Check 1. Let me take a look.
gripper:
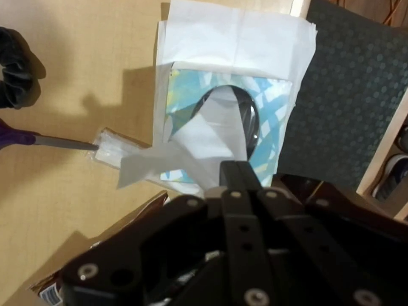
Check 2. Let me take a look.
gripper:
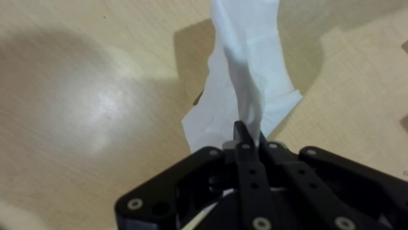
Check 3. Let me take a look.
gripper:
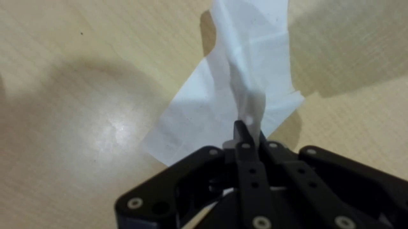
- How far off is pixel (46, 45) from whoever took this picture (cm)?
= 17.9
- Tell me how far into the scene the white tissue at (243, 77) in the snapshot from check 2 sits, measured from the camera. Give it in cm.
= 15.5
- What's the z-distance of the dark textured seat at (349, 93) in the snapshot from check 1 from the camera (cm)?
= 73.7
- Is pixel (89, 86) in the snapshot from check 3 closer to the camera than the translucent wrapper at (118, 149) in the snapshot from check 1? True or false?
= True.
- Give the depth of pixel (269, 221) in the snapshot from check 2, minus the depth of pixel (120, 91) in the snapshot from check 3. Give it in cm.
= -12.0
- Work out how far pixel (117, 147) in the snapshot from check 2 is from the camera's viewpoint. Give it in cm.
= 29.4
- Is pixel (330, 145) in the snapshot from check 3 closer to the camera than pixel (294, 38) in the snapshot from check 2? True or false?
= True.
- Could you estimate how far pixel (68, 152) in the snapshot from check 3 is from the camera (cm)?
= 21.2
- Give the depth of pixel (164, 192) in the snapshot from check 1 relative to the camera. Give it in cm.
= 46.1
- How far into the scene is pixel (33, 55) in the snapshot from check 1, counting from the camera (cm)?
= 38.1
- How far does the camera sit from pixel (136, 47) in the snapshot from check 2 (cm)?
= 23.9
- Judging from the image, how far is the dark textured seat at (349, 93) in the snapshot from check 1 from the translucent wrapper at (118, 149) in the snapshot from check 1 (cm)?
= 56.2
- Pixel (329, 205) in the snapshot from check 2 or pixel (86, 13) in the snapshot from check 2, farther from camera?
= pixel (86, 13) in the snapshot from check 2
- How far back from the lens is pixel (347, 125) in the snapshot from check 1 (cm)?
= 76.5
